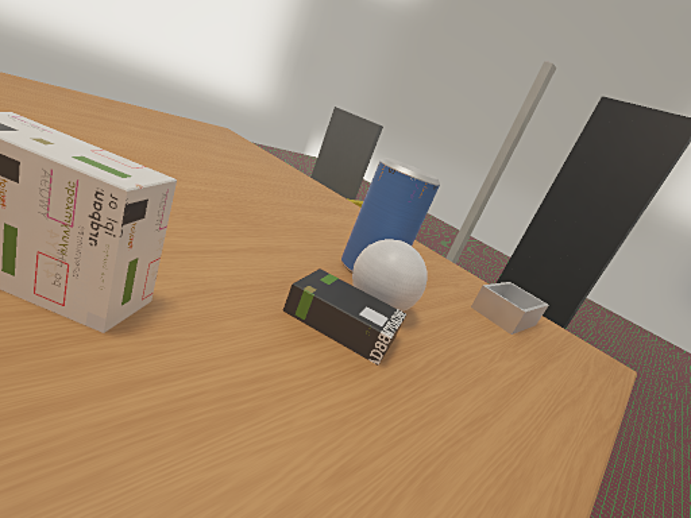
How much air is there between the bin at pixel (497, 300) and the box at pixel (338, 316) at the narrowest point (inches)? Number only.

7

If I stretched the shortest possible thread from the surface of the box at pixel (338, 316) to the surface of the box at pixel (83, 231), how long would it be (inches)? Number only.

4

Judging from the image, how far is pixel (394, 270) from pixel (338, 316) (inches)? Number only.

3

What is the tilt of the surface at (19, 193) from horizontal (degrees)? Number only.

90

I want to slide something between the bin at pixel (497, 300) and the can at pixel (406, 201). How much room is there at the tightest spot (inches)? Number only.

4

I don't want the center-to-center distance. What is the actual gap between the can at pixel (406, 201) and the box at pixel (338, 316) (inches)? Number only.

3

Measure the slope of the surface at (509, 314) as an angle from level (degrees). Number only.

90

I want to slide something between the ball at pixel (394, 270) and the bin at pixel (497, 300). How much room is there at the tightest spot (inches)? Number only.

5

